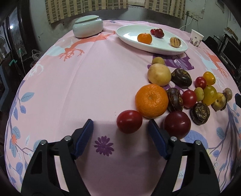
[request] With the gripper opened to 0.045m, will the small round red tomato at pixel <129, 121> fit between the fingers? (Y/N)
[reply] Y
[request] In three-dimensional space, how far apart are the small round red tomato at pixel <129, 121> and the big orange mandarin at pixel <151, 100> (m)?
[reply] 0.036m
